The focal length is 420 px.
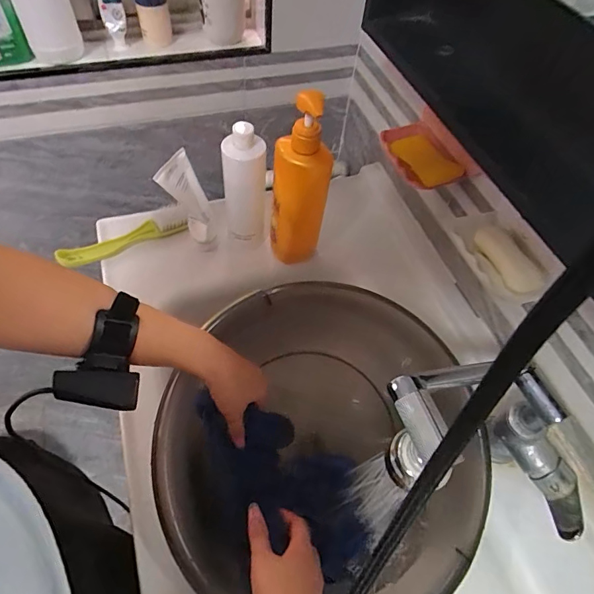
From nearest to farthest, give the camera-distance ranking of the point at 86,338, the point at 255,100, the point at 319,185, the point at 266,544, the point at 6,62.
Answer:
1. the point at 86,338
2. the point at 266,544
3. the point at 319,185
4. the point at 6,62
5. the point at 255,100

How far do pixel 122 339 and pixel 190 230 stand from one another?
326 mm

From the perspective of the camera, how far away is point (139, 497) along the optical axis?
1.515 ft

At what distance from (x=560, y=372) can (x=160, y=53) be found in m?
0.762

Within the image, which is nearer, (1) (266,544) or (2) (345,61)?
(1) (266,544)

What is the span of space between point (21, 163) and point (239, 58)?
1.394ft

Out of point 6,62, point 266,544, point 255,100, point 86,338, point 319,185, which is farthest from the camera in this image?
point 255,100

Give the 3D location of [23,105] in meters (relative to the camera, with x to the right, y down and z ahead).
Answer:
(-0.438, -0.307, 0.678)

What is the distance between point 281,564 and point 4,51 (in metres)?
0.769

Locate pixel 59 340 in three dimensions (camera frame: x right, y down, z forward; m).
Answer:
(-0.197, 0.036, 0.351)

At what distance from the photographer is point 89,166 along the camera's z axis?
31.09 inches

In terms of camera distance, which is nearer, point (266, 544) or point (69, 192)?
point (266, 544)

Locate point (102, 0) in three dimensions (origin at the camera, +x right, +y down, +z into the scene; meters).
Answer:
(-0.295, -0.450, 0.641)

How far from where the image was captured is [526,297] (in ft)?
1.495

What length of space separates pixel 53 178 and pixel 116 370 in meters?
0.569

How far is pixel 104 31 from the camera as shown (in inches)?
27.32

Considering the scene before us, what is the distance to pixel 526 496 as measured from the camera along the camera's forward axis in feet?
1.688

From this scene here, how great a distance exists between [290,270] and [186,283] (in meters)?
0.169

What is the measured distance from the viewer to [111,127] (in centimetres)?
75.8

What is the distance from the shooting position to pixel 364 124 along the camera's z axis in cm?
89.4

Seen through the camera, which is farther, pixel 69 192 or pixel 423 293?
pixel 69 192

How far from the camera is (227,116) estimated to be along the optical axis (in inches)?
32.45

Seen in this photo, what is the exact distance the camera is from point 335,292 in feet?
1.709
